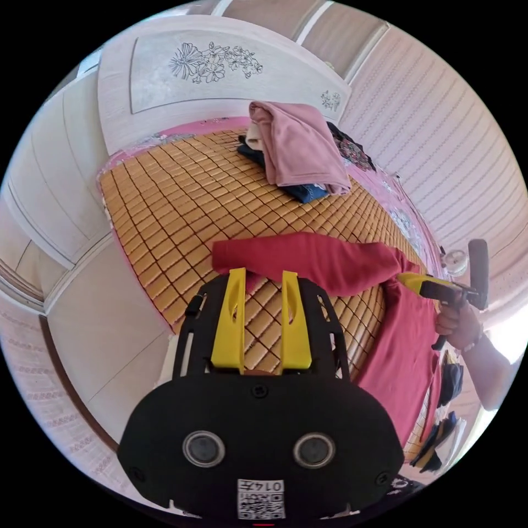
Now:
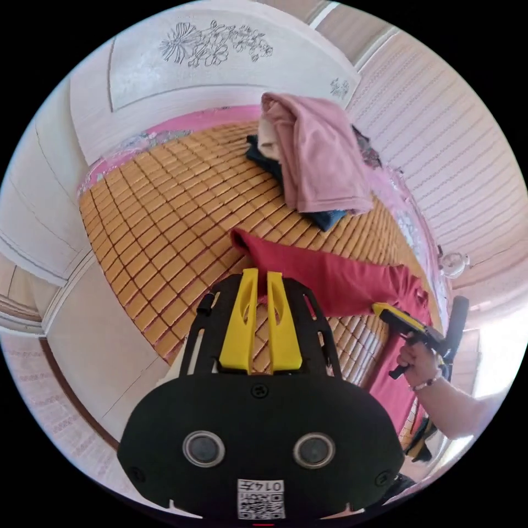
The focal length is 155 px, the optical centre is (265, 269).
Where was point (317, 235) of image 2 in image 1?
[298, 207]
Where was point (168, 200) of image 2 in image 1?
[172, 177]
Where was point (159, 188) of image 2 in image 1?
[166, 170]
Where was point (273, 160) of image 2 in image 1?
[258, 151]
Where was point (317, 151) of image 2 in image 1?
[291, 139]
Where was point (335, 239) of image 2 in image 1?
[316, 213]
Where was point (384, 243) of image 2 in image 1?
[373, 227]
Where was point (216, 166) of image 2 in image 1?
[212, 157]
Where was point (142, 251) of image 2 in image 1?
[146, 208]
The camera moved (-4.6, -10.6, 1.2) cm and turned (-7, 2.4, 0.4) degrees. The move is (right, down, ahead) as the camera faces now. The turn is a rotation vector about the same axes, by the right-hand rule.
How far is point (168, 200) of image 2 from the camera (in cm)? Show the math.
Match in image 1: (172, 177)
Lens distortion: too large to triangulate
Depth by eye: about 20.9 cm
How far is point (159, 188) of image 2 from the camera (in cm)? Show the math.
Match in image 1: (166, 170)
Lens distortion: too large to triangulate
Depth by eye: about 20.7 cm
